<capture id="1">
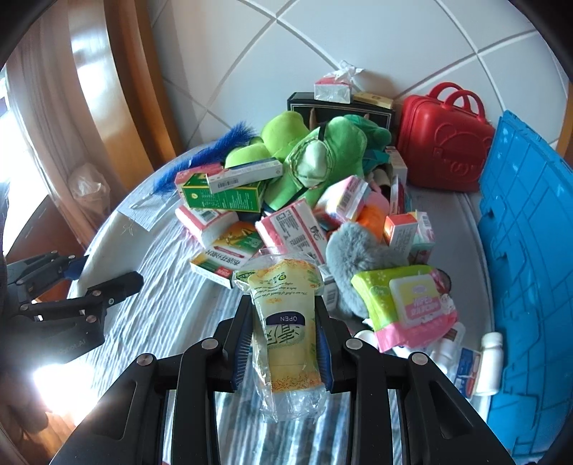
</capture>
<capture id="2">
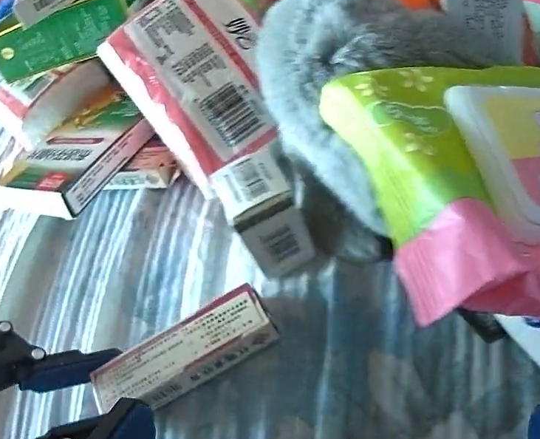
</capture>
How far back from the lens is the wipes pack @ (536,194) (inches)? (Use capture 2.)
About 4.9 inches from the camera.
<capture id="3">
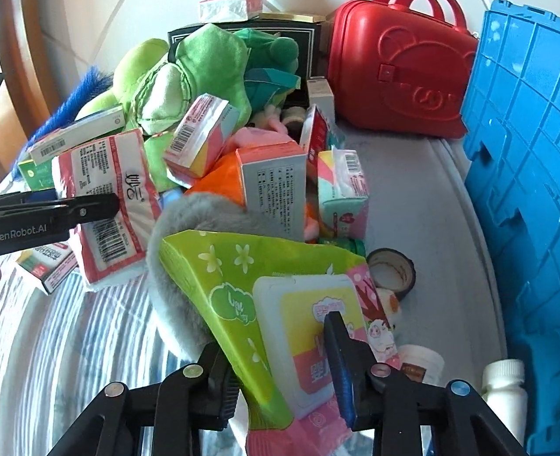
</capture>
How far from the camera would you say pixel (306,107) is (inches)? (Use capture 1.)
Depth: 19.0 inches.
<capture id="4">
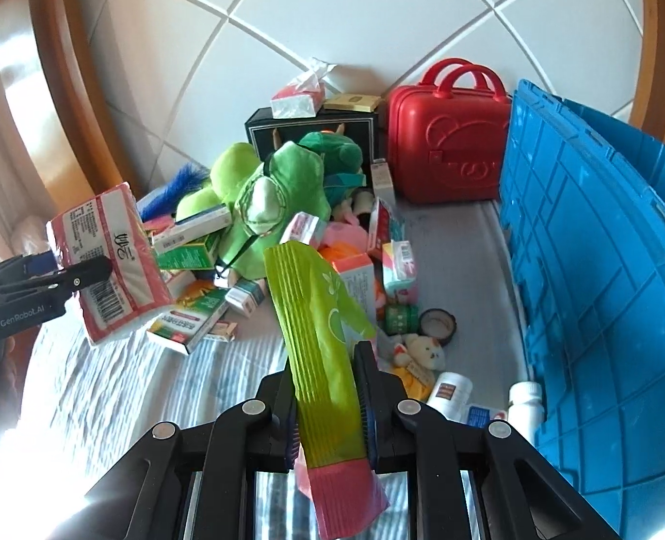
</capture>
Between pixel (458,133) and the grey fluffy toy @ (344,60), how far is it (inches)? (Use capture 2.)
Estimated: 2.1 inches.
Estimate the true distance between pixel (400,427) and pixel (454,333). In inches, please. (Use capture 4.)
approx 14.2 inches
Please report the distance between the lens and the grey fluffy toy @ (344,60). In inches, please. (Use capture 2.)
Roughly 6.4 inches from the viewpoint.
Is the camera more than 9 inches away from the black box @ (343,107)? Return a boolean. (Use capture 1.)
true
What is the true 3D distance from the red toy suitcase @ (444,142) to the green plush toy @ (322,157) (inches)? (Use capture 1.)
About 12.5 inches, straight-line.
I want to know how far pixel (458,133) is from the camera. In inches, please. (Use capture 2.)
Depth: 5.4 inches.
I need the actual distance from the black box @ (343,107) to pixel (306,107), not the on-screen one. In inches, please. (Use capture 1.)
Just about 3.7 inches.
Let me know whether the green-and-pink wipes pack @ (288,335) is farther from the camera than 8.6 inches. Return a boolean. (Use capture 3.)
false
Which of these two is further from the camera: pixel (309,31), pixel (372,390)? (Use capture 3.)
Pixel (309,31), by depth.
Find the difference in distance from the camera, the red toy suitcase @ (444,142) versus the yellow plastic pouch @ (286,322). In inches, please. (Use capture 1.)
Approximately 10.3 inches.
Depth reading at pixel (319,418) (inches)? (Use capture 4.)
I'd say 3.4 inches.
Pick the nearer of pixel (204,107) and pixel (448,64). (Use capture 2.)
Pixel (448,64) is closer to the camera.
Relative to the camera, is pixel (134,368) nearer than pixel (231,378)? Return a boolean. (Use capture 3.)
false
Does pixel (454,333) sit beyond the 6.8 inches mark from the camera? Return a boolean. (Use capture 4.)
true
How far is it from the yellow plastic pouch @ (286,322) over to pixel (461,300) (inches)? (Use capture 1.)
It comes to 15.0 inches.
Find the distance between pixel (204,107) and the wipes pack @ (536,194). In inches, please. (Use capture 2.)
Somewhere around 6.5 inches.
